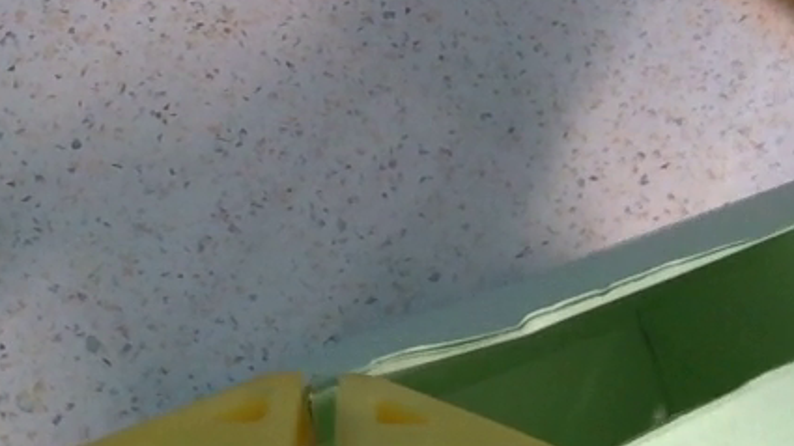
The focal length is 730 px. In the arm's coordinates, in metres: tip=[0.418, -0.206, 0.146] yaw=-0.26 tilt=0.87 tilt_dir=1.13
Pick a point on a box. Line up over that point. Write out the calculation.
Box: pixel (720, 357)
Spot straight below the gripper: (231, 426)
Offset right in the image ≈ 0.139 m
Offset up in the image ≈ 0.019 m
Image right, in the arm's axes = (cos(yaw), sin(yaw)) = (cos(-0.26), sin(-0.26)) = (0.966, -0.257)
Image up, in the arm's axes = (-sin(yaw), cos(yaw)) = (0.257, 0.966)
Move = offset right × image right + offset up × image up = 0.139 × (0.966, -0.257) + 0.019 × (0.257, 0.966) = (0.139, -0.017) m
New position = tip + move = (0.418, -0.206) + (0.139, -0.017) = (0.557, -0.223) m
Length of the move = √(0.139² + (-0.017)²) = 0.140 m
Lined up already (within 0.02 m)? 0.140 ≥ 0.02, so no
